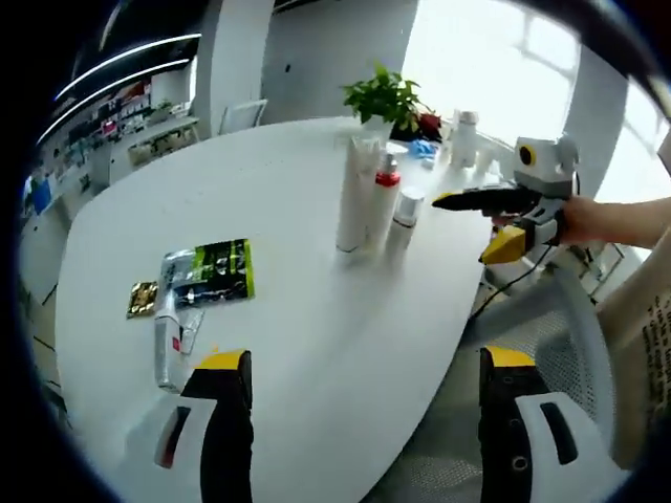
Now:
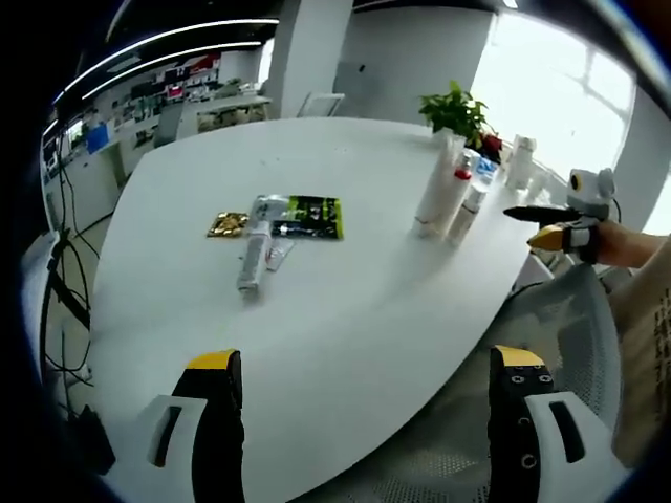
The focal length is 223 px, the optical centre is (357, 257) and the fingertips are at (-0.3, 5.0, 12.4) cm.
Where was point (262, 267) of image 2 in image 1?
[171, 358]
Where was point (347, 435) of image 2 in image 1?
out of view
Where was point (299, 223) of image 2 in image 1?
[206, 285]
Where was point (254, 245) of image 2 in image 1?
[159, 333]
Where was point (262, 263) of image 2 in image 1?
[170, 354]
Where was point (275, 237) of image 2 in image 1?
[183, 309]
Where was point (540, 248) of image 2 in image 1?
[499, 263]
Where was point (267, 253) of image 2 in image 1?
[176, 336]
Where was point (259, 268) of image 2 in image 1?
[167, 362]
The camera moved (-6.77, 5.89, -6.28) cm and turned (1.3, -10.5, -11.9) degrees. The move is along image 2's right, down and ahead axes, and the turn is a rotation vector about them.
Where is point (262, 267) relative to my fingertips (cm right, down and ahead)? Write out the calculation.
Match in image 1: (171, 358)
Lens distortion: too large to triangulate
Estimated depth ≈ 24.6 cm
Right of the camera ≈ -11.2 cm
Down from the camera ≈ 1.1 cm
Offset = (right, down, depth) - fingertips = (-11.2, 1.1, 24.6) - (-0.3, 5.0, 12.4) = (-10.9, -3.9, 12.2) cm
Is that point where the fingertips would close? no
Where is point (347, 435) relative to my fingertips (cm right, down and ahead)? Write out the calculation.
Match in image 1: out of view, so can't triangulate
Estimated depth ≈ 15.4 cm
Right of the camera ≈ -0.9 cm
Down from the camera ≈ 16.2 cm
Offset = (right, down, depth) - fingertips = (-0.9, 16.2, 15.4) - (-0.3, 5.0, 12.4) = (-0.6, 11.2, 3.0) cm
Is that point where the fingertips would close? no
